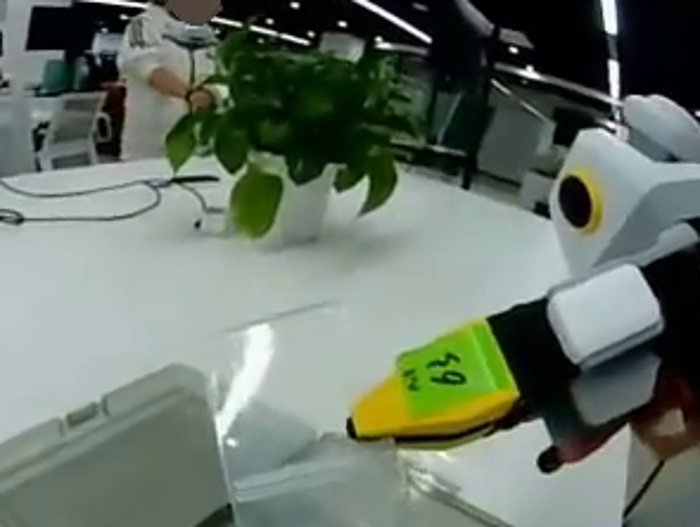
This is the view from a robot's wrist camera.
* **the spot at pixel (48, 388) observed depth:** 0.298 m.
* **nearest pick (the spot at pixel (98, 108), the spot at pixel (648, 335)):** The spot at pixel (648, 335).
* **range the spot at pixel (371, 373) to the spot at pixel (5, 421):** 0.286 m.
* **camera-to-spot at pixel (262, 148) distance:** 0.625 m.
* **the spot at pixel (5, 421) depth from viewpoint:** 0.254 m.
